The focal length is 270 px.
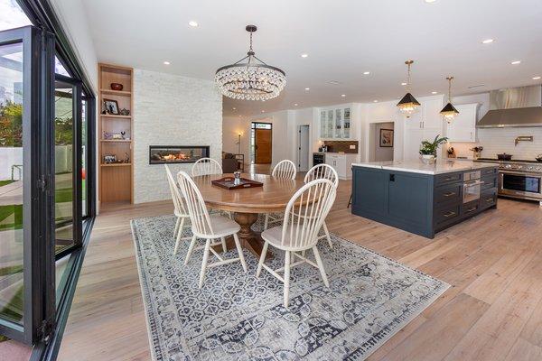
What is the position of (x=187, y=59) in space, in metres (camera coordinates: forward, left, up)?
(4.31, 1.32, 1.91)

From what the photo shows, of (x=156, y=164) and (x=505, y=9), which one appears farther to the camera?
(x=156, y=164)

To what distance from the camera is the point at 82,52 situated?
2787 millimetres

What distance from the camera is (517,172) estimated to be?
5727 mm

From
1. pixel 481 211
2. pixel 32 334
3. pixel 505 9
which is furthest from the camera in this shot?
pixel 481 211

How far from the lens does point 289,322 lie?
1807 mm

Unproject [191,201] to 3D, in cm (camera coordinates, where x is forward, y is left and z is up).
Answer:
(231, 68, -18)

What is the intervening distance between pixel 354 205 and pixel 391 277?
2.13 metres

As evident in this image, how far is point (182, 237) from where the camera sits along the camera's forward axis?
3277mm

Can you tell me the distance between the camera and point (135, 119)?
5023mm

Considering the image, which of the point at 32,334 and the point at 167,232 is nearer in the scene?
the point at 32,334

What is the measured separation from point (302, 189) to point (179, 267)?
1.48 m

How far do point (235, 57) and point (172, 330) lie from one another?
3.74 meters

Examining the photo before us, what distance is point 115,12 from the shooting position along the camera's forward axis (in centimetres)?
284

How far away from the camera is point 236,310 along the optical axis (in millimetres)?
1929

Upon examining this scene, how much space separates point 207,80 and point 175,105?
87cm

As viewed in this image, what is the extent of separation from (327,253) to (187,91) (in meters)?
4.28

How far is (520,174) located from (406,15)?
4976 millimetres

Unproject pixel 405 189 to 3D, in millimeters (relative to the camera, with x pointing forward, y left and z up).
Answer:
(3725, -1827, -129)

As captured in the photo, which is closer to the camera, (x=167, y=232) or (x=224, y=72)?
(x=224, y=72)

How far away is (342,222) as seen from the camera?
13.4ft

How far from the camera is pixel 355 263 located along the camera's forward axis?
8.87 ft

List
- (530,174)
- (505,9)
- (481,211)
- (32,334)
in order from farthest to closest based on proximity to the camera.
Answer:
(530,174) > (481,211) > (505,9) > (32,334)
